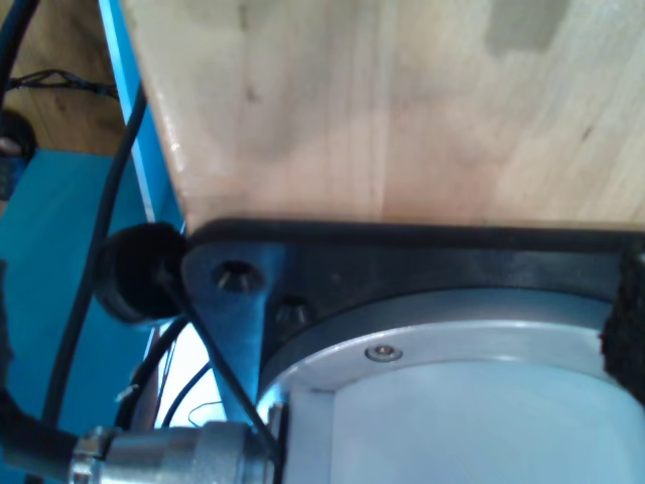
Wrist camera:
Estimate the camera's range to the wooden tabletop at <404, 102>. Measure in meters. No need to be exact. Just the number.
0.11

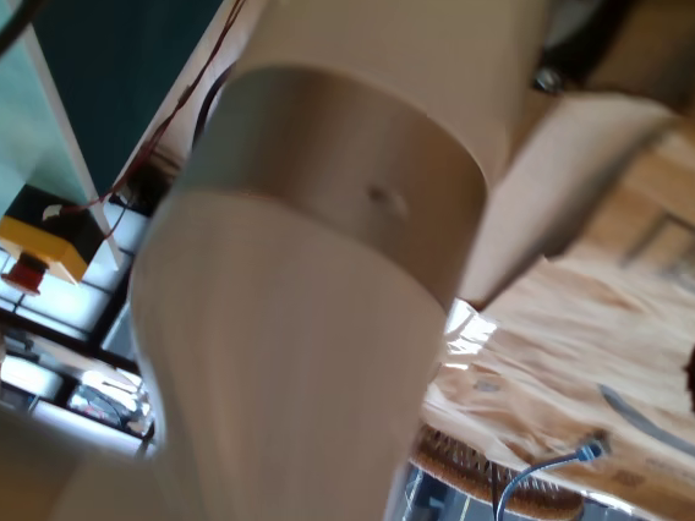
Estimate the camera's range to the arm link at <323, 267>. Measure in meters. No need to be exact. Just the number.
0.18

